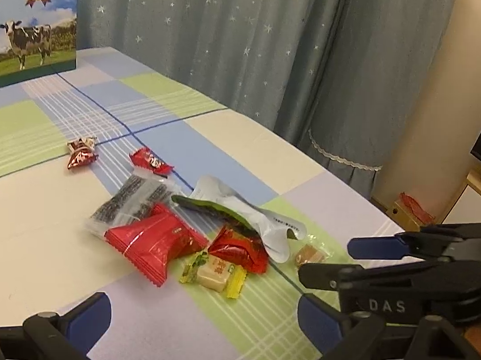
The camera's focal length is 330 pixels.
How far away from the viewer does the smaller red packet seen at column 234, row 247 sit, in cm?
Looks like 24.9 cm.
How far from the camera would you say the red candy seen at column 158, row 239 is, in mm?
Roughly 225 mm from the viewpoint.
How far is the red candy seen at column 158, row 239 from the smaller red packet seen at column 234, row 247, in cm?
Roughly 6.0 cm.
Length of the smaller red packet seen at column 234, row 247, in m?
Looks like 0.045 m.
